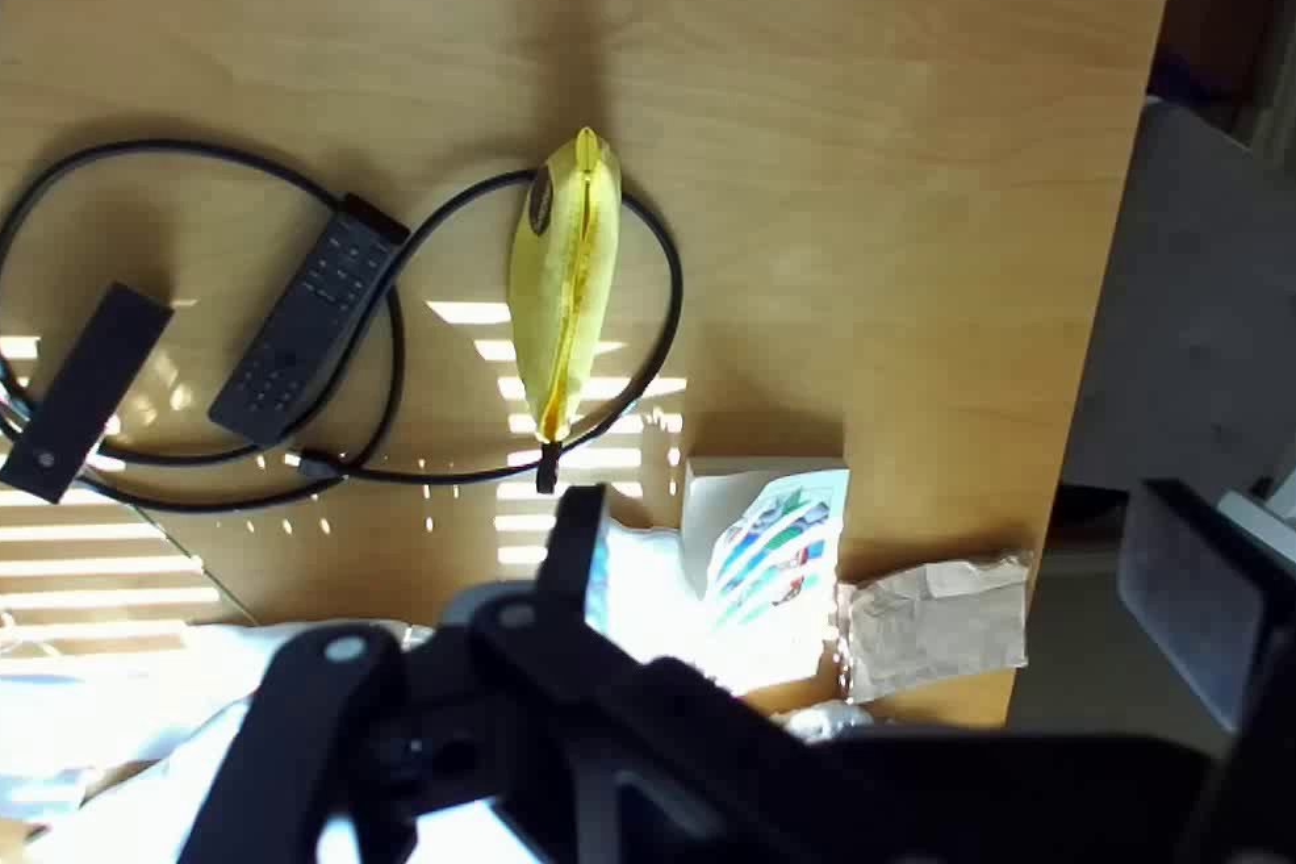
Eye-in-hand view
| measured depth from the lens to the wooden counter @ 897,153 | 67.4 centimeters |
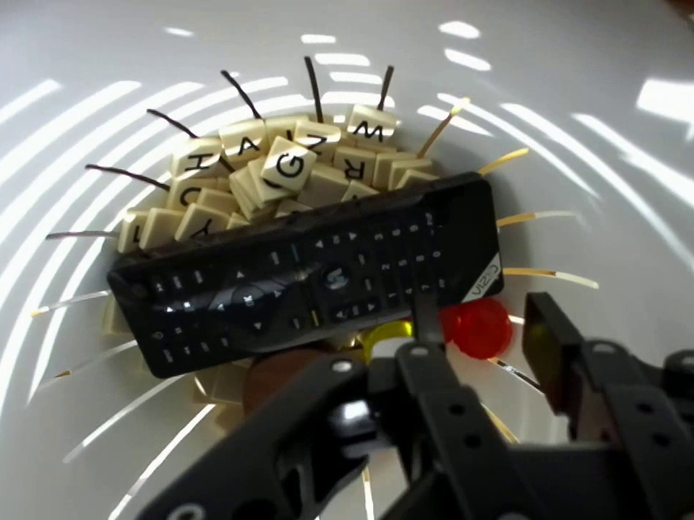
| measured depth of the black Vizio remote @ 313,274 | 22.1 centimeters |
